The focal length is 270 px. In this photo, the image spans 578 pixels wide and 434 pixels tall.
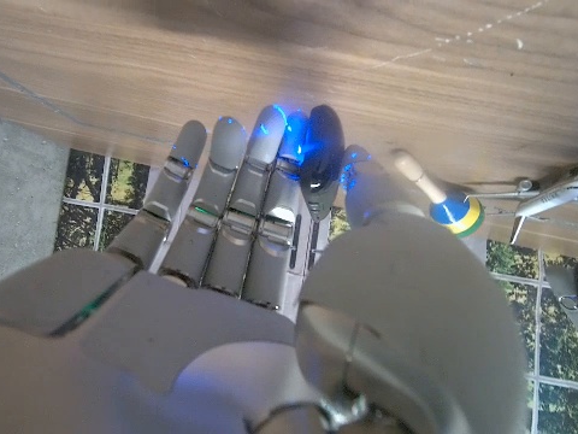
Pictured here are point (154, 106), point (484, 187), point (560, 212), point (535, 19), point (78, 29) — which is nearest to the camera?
point (535, 19)

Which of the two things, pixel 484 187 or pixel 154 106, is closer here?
pixel 154 106

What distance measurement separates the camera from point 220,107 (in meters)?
0.266

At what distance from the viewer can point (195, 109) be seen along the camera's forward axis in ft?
0.918

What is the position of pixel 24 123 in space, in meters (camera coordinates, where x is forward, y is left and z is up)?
(0.483, 0.523, 0.171)

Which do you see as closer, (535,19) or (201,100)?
(535,19)

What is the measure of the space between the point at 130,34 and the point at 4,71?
226 millimetres

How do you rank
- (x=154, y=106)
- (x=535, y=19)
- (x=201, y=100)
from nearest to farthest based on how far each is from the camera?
(x=535, y=19)
(x=201, y=100)
(x=154, y=106)

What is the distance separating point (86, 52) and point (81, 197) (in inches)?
23.37

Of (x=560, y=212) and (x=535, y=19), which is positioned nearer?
(x=535, y=19)

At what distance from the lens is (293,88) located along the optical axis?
21.4 centimetres

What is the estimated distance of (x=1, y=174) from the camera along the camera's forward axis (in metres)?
0.499

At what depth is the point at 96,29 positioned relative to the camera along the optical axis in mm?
181

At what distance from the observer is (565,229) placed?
46.9 cm

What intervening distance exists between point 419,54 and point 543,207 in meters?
0.248

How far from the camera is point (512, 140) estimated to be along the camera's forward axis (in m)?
0.233

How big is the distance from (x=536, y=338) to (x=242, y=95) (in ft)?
2.717

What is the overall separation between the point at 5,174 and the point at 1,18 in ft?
1.638

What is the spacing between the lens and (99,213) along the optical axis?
2.169ft

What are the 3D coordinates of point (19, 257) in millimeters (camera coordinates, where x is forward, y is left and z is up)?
(563, 631, -87)

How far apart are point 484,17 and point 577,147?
0.532 ft

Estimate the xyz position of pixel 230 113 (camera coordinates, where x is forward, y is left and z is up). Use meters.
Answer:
(0.276, 0.062, 0.098)

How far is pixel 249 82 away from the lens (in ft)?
0.707
